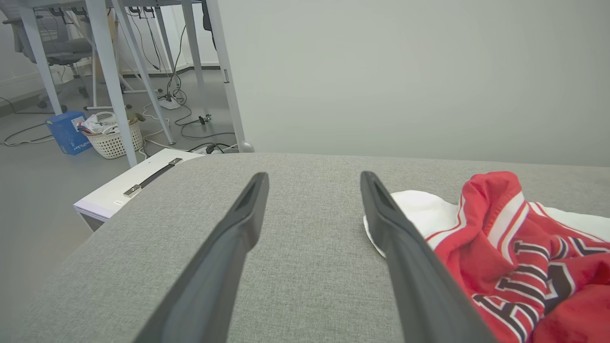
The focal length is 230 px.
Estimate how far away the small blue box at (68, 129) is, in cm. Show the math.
True span: about 21.9 cm
Edges: (63, 113), (77, 153)
Apparent span = sqrt((77 - 63)^2 + (153 - 113)^2) = 42 px
Distance = focal length * true span / apparent span = 230 * 21.9 / 42 = 119.9 cm
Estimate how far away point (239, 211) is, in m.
0.080
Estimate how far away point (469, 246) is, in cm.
20.0
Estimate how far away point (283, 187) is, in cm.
32.1
